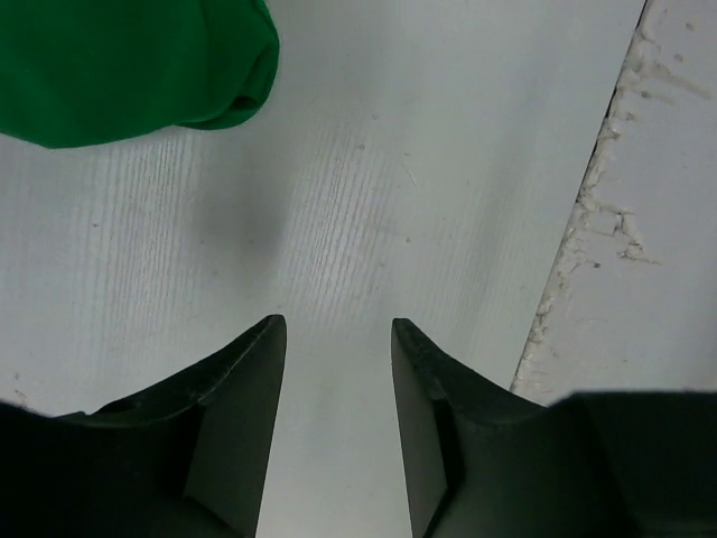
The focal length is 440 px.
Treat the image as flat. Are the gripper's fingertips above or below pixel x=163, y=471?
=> The gripper's fingertips appear above pixel x=163, y=471 in the image.
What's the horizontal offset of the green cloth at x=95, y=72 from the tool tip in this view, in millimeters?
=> Around 97 mm left.
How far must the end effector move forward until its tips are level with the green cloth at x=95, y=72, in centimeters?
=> The green cloth at x=95, y=72 is 8.8 cm ahead.
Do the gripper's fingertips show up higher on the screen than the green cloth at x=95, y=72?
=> No.
